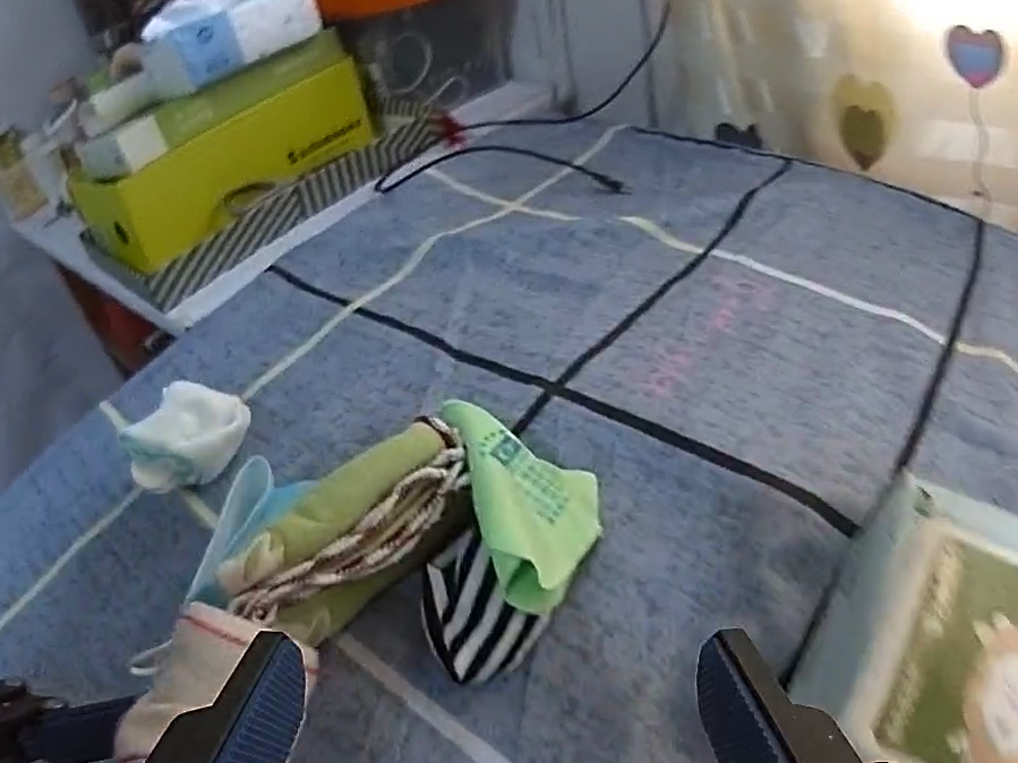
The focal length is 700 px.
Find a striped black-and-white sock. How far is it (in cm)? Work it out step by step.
Location: (477, 606)
Endpoints: (428, 562), (517, 665)
Size in the image = sqrt((517 - 428)**2 + (665 - 562)**2) = 136 px
True size ~ 5.3 cm
Depth = focal length * true size / size in the image = 700 * 5.3 / 136 = 27.3 cm
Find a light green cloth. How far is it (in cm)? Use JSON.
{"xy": [528, 499], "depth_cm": 26.3}
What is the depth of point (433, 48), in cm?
64.3
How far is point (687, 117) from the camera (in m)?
0.526
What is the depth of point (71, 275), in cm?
96.5
